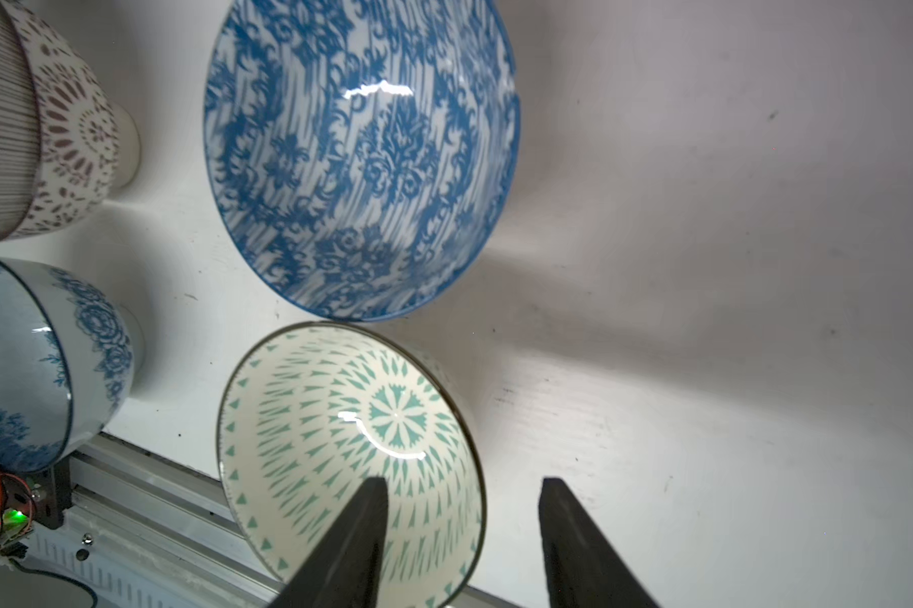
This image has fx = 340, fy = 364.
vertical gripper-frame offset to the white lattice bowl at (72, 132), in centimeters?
8.3 cm up.
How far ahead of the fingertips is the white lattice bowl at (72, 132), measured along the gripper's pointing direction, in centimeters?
10.3 cm.
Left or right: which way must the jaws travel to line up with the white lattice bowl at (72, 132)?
Left.
